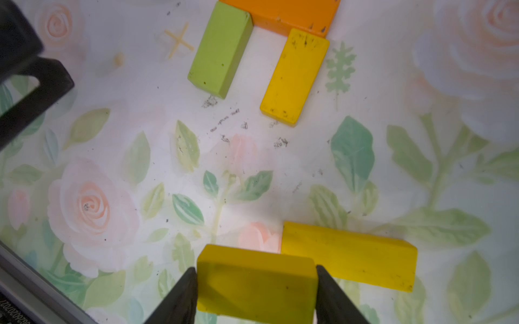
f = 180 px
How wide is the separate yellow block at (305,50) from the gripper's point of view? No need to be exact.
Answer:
Best guess: 29 mm.
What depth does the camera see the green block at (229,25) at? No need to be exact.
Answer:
Maybe 136 mm.
